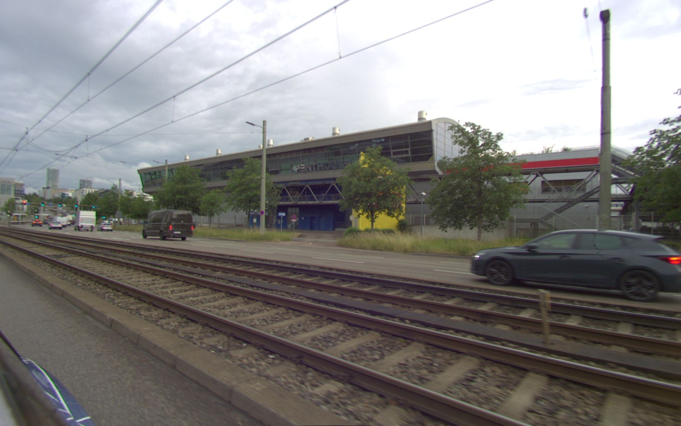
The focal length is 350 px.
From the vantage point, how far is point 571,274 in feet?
25.7

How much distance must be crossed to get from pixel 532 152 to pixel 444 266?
4056 cm

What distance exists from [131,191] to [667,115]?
88.2m

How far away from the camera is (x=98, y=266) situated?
11.8m

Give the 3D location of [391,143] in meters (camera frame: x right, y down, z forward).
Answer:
(8.24, -9.71, 51.67)

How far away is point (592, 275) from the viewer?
7546 mm

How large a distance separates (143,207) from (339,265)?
2745 inches

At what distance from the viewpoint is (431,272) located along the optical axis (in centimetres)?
1085

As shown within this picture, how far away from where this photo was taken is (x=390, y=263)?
13.6 metres

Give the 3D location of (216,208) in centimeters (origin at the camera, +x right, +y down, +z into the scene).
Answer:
(-1591, -48, 4745)

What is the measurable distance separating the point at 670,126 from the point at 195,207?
49520mm

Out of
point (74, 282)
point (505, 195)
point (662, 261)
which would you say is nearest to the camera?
point (662, 261)

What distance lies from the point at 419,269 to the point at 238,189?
28.9 meters

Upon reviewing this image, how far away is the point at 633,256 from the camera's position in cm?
716

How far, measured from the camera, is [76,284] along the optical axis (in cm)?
779

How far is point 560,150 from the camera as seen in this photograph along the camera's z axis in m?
42.7

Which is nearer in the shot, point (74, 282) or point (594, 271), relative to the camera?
point (594, 271)

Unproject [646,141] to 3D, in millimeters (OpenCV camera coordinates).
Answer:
(15666, -3413, 17807)

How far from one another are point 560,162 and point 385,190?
2916 cm

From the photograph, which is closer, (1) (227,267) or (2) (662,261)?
(2) (662,261)

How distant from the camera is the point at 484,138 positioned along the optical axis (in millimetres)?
23866

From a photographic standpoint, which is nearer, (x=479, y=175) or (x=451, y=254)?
(x=451, y=254)

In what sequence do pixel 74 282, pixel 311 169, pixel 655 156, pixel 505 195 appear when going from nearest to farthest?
pixel 74 282
pixel 655 156
pixel 505 195
pixel 311 169
